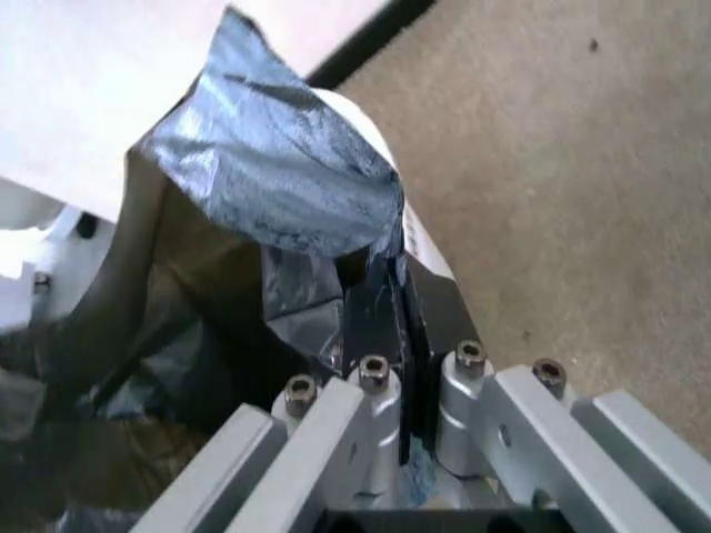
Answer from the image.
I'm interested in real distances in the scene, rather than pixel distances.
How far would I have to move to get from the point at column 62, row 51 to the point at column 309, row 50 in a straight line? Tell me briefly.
It comes to 37.3 cm.
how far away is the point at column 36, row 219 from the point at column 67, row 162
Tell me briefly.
approx 54.1 cm
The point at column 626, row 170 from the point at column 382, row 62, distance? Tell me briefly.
~40.8 cm
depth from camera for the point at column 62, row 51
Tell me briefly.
Approximately 54.0 cm.
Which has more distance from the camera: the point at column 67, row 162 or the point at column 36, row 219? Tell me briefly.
The point at column 36, row 219, by depth.
